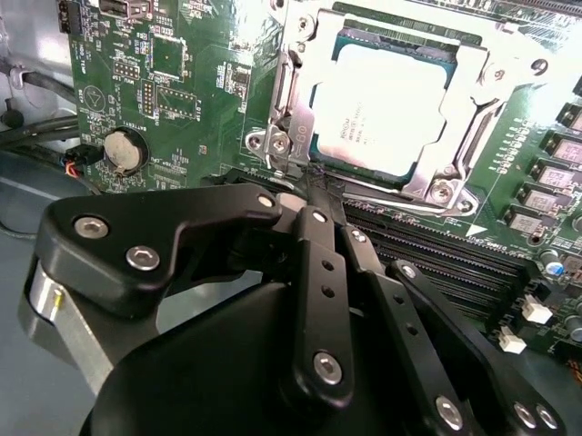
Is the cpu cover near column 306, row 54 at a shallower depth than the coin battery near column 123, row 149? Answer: Yes
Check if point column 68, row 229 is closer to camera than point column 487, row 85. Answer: Yes
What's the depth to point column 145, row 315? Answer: 71 millimetres
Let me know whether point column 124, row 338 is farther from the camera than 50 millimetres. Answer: Yes
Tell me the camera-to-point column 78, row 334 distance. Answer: 66 millimetres
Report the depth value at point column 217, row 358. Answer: 64 millimetres
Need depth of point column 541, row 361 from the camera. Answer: 172 millimetres
